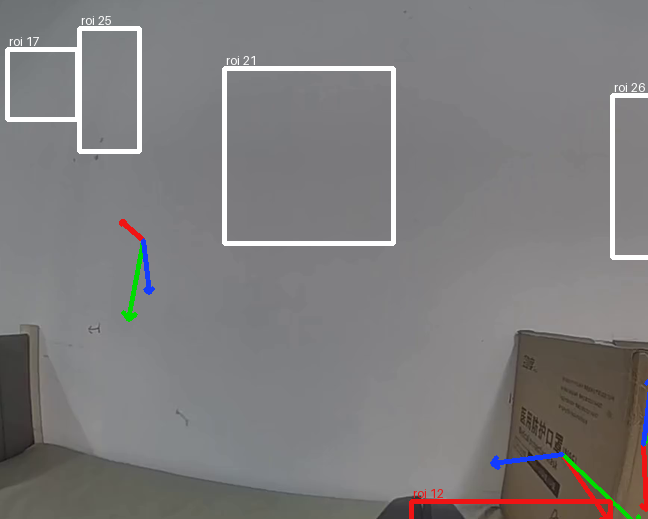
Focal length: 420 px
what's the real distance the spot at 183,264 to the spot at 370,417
26.8 in.
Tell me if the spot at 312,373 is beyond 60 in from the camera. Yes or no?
No.
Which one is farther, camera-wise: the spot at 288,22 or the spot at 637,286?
The spot at 288,22.
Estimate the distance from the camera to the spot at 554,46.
43.8 in.
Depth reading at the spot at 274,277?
45.6 in.
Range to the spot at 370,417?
42.1 in.
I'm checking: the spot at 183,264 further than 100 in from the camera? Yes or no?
No.
